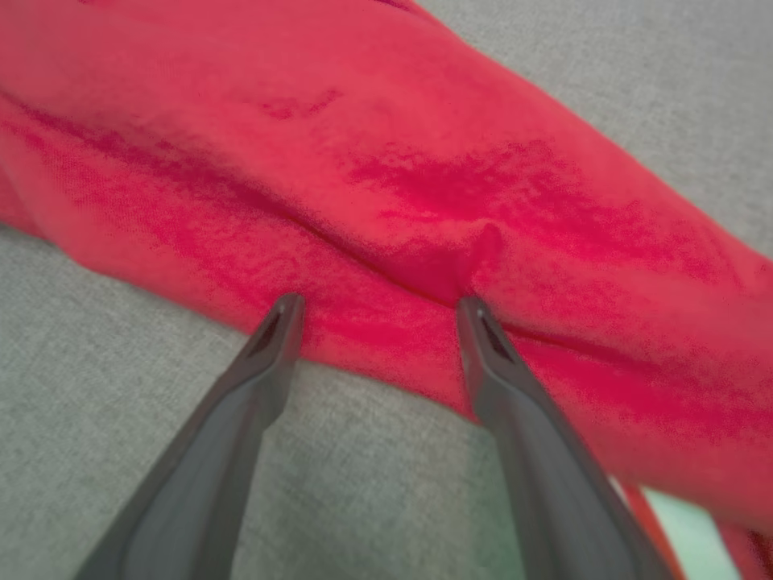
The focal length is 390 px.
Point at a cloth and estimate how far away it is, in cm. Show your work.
Position in the image: (435, 200)
Edges: (384, 382), (521, 78)
Span in pixels = sqrt((521 - 384)**2 + (382 - 78)**2) = 333 px
True span ~ 9.0 cm
Depth = focal length * true span / span in pixels = 390 * 9.0 / 333 = 10.5 cm
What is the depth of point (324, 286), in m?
0.108
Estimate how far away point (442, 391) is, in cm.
9.3
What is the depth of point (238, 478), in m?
0.066
